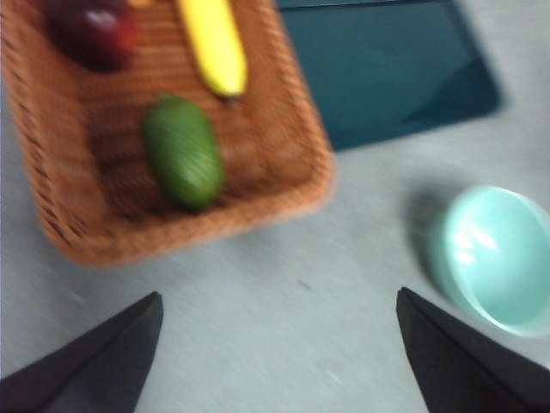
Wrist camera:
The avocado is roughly 5.0 cm across.
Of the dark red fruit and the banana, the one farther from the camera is the banana.
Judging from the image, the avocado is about 8.5 cm long.
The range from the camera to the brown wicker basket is 25.0 cm.
